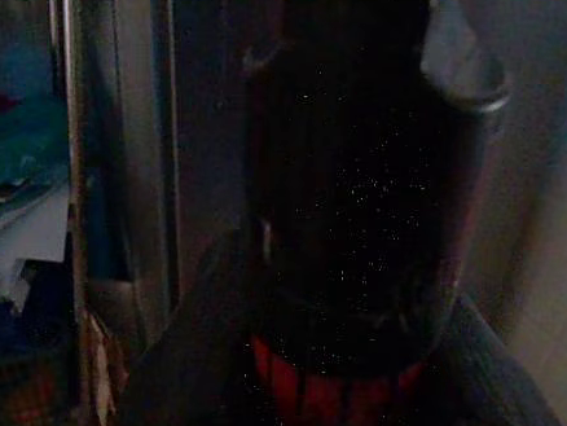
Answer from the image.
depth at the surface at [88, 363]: 0.885 m
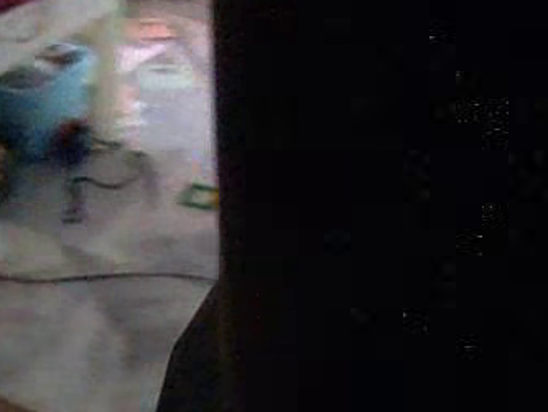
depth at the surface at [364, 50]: 0.042 m
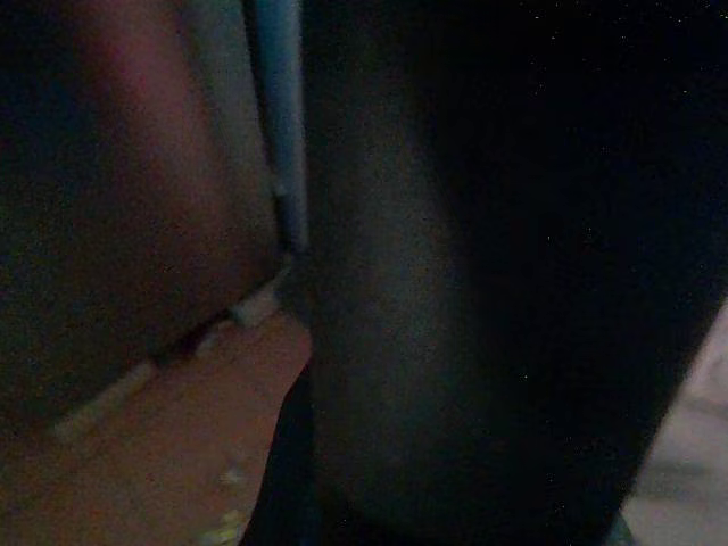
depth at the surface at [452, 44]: 0.039 m
